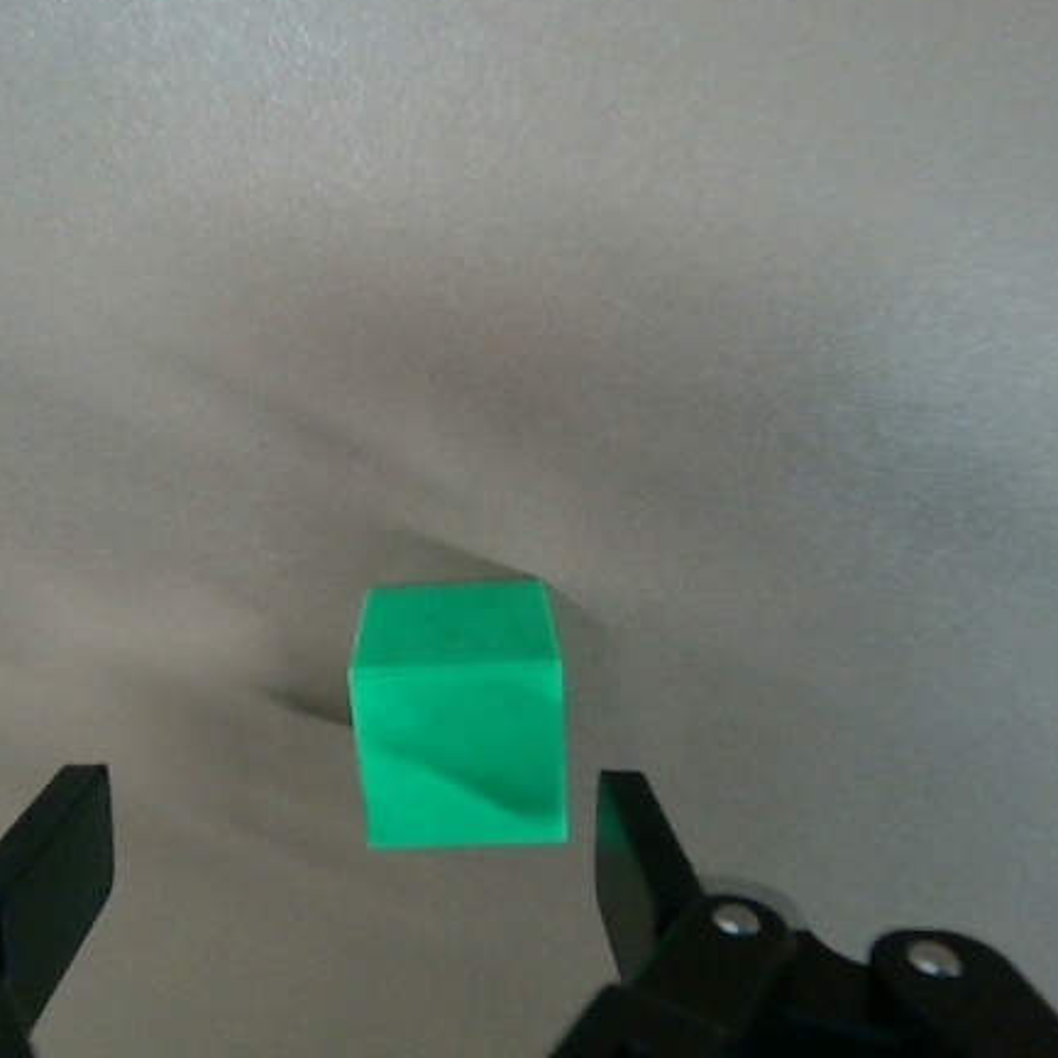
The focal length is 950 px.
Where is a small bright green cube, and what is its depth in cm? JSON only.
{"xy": [458, 665], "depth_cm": 14.6}
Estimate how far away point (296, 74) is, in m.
0.161
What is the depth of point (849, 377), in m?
0.169
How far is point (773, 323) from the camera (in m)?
0.167
